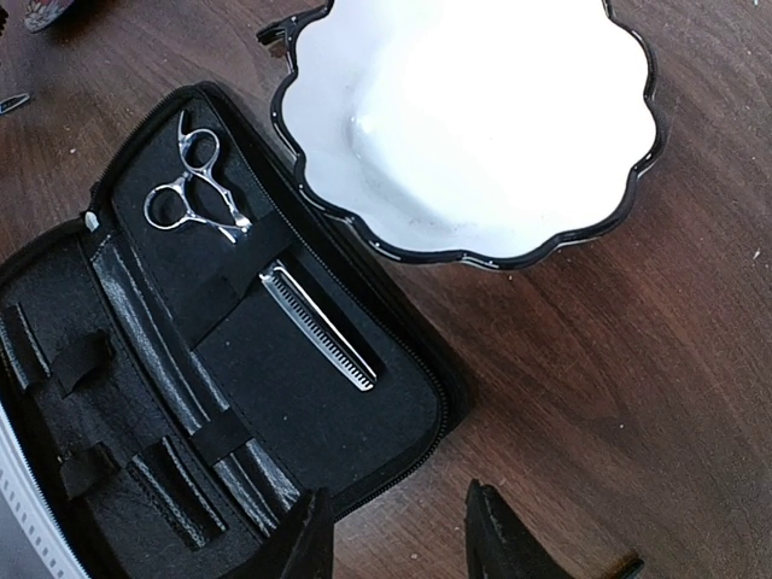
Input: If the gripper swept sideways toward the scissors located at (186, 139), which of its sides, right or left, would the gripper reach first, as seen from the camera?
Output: right
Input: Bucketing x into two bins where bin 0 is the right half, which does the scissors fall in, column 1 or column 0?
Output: column 1
